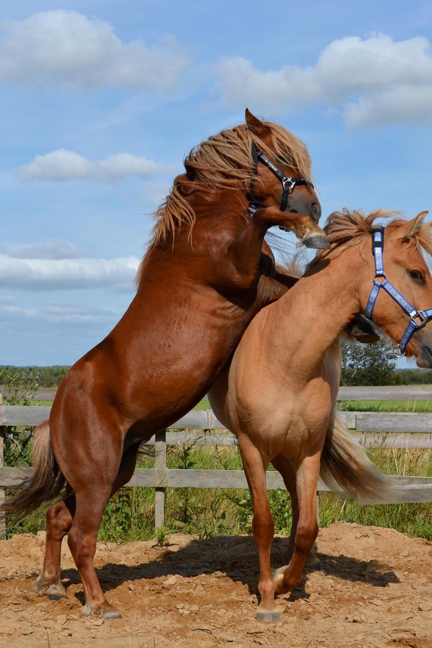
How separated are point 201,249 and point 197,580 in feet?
8.39

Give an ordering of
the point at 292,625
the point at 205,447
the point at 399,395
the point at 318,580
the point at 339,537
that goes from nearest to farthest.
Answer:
the point at 292,625 → the point at 318,580 → the point at 339,537 → the point at 205,447 → the point at 399,395

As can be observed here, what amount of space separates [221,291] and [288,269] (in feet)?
3.08

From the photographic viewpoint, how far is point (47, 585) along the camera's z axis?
467 centimetres

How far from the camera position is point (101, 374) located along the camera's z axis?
440cm

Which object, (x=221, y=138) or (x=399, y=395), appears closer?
(x=221, y=138)

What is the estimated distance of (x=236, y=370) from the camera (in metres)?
4.32

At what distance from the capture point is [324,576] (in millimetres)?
5000

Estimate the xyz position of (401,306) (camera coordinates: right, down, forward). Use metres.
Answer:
(1.06, -0.10, 3.60)

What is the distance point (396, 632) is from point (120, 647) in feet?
5.17

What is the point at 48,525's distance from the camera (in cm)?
475

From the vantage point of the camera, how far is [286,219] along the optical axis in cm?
389

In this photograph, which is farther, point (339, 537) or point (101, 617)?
point (339, 537)

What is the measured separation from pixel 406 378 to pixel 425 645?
17.9 metres

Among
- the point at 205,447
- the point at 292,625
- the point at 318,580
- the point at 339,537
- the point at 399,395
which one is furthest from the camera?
the point at 399,395

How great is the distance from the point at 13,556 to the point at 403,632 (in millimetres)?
3629

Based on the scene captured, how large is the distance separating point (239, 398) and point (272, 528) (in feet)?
2.94

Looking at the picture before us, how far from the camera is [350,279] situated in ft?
12.4

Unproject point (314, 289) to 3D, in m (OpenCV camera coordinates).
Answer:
(0.61, -0.21, 3.93)

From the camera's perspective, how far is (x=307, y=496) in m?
4.12

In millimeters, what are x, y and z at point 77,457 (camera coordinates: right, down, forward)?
(-955, 918, 4336)

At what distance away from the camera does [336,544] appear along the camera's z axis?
19.3 feet

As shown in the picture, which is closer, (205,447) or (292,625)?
(292,625)
